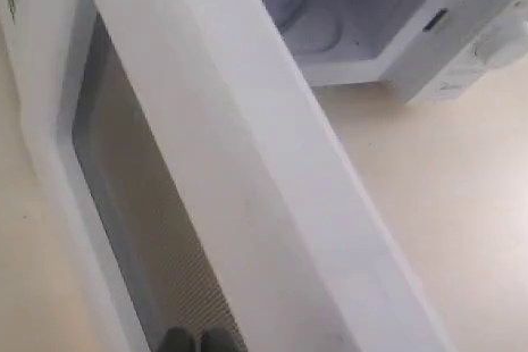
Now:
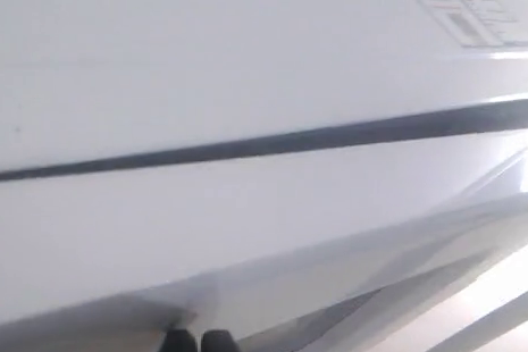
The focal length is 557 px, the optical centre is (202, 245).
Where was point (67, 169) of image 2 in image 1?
out of view
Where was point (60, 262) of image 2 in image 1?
out of view
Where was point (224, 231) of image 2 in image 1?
out of view
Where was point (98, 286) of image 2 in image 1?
out of view
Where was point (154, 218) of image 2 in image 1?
out of view
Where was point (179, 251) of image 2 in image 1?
out of view
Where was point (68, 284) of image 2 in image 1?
out of view
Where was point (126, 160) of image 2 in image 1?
out of view
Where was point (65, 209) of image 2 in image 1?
out of view
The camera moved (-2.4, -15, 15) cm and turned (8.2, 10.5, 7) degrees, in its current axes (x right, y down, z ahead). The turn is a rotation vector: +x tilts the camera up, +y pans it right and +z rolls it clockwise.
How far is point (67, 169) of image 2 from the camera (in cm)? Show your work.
Match in image 1: out of view, so can't triangulate
Depth by eye ~ 10.5 cm
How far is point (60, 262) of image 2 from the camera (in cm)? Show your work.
Match in image 1: out of view, so can't triangulate
Depth by eye ~ 9.3 cm
